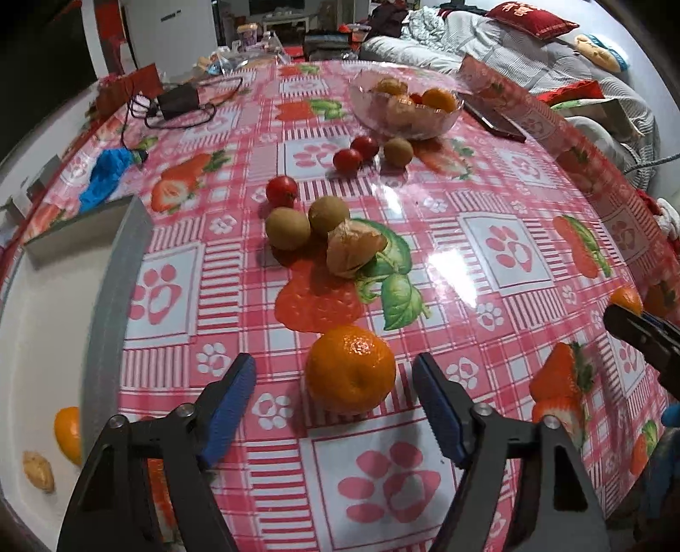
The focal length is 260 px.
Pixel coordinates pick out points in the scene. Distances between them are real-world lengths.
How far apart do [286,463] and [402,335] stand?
86mm

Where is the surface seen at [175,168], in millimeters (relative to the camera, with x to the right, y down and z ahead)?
(-160, -123, 209)

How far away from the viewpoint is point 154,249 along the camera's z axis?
0.522 ft

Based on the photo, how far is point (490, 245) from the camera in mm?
162

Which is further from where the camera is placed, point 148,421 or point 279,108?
point 279,108

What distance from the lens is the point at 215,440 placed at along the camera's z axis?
68 millimetres

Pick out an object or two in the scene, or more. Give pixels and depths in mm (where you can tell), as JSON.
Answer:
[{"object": "glass bowl", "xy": [406, 106]}, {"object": "loose mandarin", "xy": [351, 368], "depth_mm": 93}, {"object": "white tray", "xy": [38, 339]}, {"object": "worktop", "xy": [488, 263], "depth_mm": 154}, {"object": "kiwis", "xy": [306, 223], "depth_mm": 142}]

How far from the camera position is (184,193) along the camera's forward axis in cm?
18.7

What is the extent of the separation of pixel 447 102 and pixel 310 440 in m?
0.293

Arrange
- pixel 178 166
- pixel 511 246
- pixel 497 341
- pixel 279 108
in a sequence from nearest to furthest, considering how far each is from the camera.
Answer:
pixel 497 341, pixel 511 246, pixel 178 166, pixel 279 108

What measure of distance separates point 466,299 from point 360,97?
8.22 inches

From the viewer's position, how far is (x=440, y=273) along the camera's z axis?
5.87 inches

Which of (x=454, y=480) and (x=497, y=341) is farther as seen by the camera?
(x=497, y=341)

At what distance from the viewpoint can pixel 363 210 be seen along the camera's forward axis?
0.173 metres

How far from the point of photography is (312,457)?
0.331 ft

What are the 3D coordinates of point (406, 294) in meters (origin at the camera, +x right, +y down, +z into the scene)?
(0.041, 0.003, 0.142)

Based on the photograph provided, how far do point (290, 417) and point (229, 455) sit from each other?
3.7cm

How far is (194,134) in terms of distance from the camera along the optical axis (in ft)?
0.802
